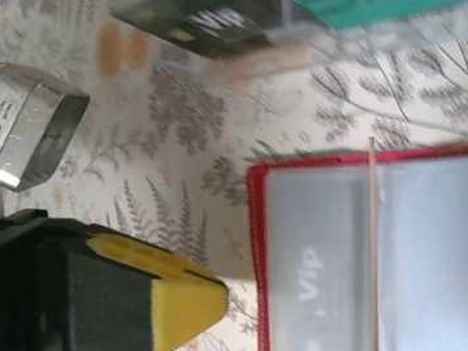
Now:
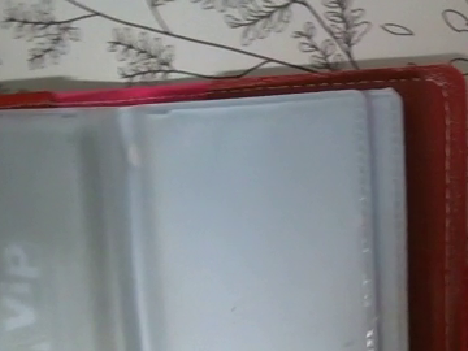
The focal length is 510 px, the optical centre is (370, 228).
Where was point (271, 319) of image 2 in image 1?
[460, 299]
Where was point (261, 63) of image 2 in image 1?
[463, 137]
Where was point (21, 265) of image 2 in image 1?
[312, 260]
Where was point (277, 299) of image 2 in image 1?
[465, 286]
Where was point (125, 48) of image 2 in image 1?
[382, 131]
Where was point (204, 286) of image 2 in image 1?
[420, 276]
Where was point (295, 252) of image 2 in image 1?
out of view
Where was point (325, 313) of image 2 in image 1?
out of view
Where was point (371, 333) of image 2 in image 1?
out of view
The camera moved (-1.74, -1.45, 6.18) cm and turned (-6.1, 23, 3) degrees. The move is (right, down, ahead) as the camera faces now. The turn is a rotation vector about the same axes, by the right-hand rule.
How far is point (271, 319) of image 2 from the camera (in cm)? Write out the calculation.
Same point in image 1: (460, 299)
Lens distortion: small
With the camera's turn undone = (460, 299) rotated by (6.1, -23, -3) degrees = (255, 245)
Disparity in y = 245 - 319 = -74 px
Pixels from centre = 245 - 228 = 17 px
Depth = (focal length * move down - pixels from centre * move ahead) / disparity = (510 * (-1.45) - 17 * 6.18) / (-74) = (-739.5 - 105.06) / (-74) = -844.56 / (-74) = 11.4 cm
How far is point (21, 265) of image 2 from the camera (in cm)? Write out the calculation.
Same point in image 1: (312, 260)
Lens distortion: too large to triangulate
Depth: about 13.2 cm
